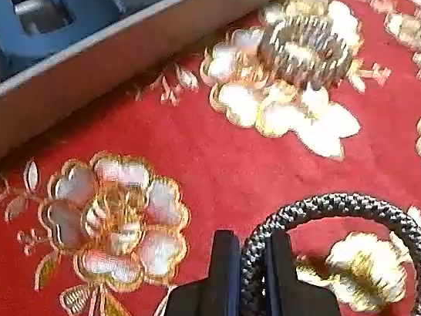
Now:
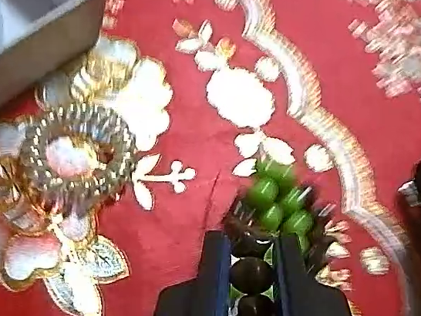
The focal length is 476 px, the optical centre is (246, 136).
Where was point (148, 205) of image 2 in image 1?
[362, 89]
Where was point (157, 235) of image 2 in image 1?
[373, 108]
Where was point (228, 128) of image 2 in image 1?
[406, 48]
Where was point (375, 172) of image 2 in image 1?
out of view
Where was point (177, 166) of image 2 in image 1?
[377, 67]
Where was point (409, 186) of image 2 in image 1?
out of view
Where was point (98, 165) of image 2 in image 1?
[320, 61]
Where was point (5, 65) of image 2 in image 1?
out of view
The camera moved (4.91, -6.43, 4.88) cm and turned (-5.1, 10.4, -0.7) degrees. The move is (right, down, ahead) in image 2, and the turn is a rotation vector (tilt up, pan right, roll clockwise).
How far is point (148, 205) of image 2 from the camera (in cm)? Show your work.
Same point in image 1: (362, 89)
Lens distortion: small
Without the rotation = (362, 89) rotated by (5.1, -10.4, 0.7) degrees = (275, 48)
Parallax in y = 48 - 205 = -157 px
Pixels from centre = 48 - 136 = -88 px
Depth = (focal length * move down - pixels from centre * move ahead) / parallax = (476 * (-6.43) - (-88) * 4.88) / (-157) = (-3060.68 - (-429.44)) / (-157) = -2631.24 / (-157) = 16.8 cm
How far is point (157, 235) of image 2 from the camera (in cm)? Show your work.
Same point in image 1: (373, 108)
Lens distortion: small
Without the rotation = (373, 108) rotated by (5.1, -10.4, 0.7) degrees = (285, 68)
Parallax in y = 68 - 235 = -167 px
Pixels from centre = 68 - 136 = -68 px
Depth = (focal length * move down - pixels from centre * move ahead) / parallax = (476 * (-6.43) - (-68) * 4.88) / (-167) = (-3060.68 - (-331.84)) / (-167) = -2728.84 / (-167) = 16.3 cm
